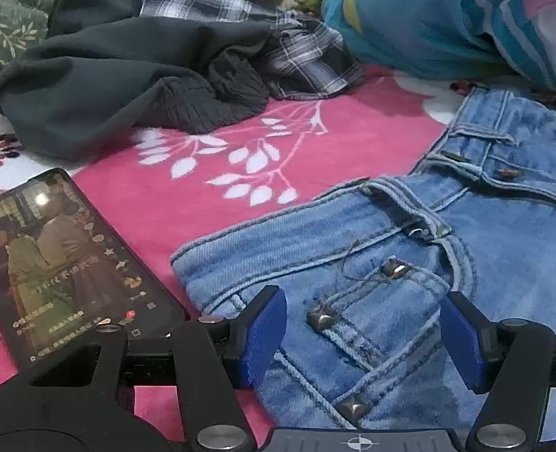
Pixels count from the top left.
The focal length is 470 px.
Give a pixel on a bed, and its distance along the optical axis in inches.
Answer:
x=209, y=166, 11.7 in
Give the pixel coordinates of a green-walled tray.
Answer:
not in the image
